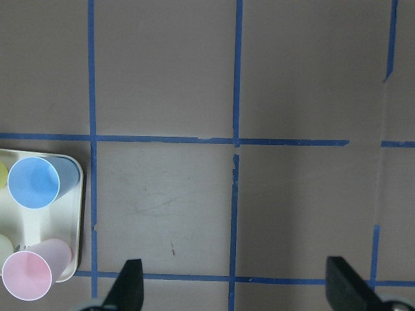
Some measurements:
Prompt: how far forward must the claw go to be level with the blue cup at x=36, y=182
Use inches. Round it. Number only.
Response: 13

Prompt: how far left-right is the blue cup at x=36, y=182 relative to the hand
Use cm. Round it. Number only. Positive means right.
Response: -29

